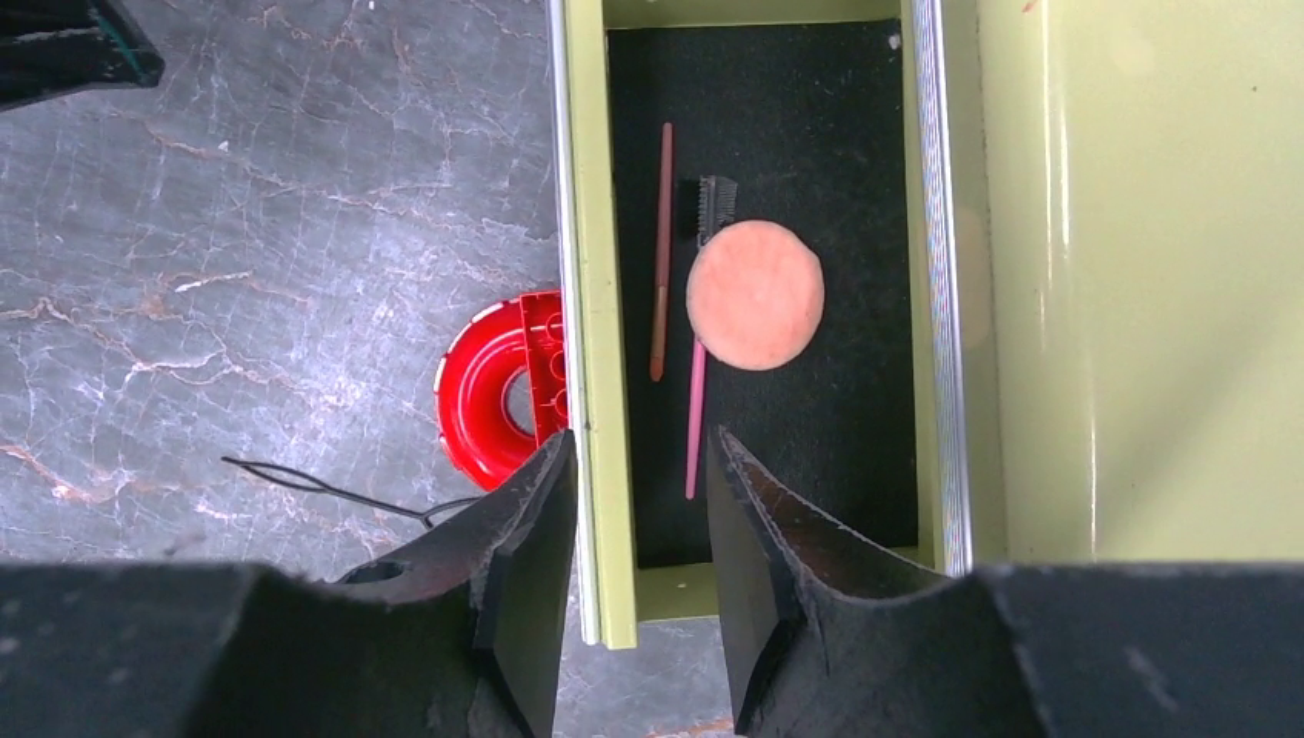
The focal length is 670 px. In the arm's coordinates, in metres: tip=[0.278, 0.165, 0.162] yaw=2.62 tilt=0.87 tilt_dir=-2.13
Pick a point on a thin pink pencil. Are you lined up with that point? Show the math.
Thin pink pencil: at (698, 349)
Spot straight below the gripper: (632, 415)
Gap right in the image ≈ 0.028 m
Gap up in the image ≈ 0.023 m
Image right, in the arm's axes = (cos(yaw), sin(yaw)) = (cos(2.62), sin(2.62)) = (-0.867, 0.498)
Image up, in the arm's axes = (-sin(yaw), cos(yaw)) = (-0.498, -0.867)
Move = gap right × image right + gap up × image up = 0.028 × (-0.867, 0.498) + 0.023 × (-0.498, -0.867) = (-0.036, -0.006) m
New position = tip + move = (0.278, 0.165) + (-0.036, -0.006) = (0.242, 0.159) m
Length of the move = √((-0.036)² + (-0.006)²) = 0.036 m
Lined up (within 0.02 m)? 0.036 ≥ 0.02, so no
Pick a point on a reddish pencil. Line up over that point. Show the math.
Reddish pencil: at (668, 129)
Spot straight below the gripper: (632, 415)
Gap right in the image ≈ 0.015 m
Gap up in the image ≈ 0.114 m
Image right, in the arm's axes = (cos(yaw), sin(yaw)) = (cos(2.62), sin(2.62)) = (-0.867, 0.498)
Image up, in the arm's axes = (-sin(yaw), cos(yaw)) = (-0.498, -0.867)
Move = gap right × image right + gap up × image up = 0.015 × (-0.867, 0.498) + 0.114 × (-0.498, -0.867) = (-0.070, -0.091) m
New position = tip + move = (0.278, 0.165) + (-0.070, -0.091) = (0.208, 0.074) m
Length of the move = √((-0.070)² + (-0.091)²) = 0.115 m
Lined up to begin with (within 0.02 m)? 0.115 ≥ 0.02, so no
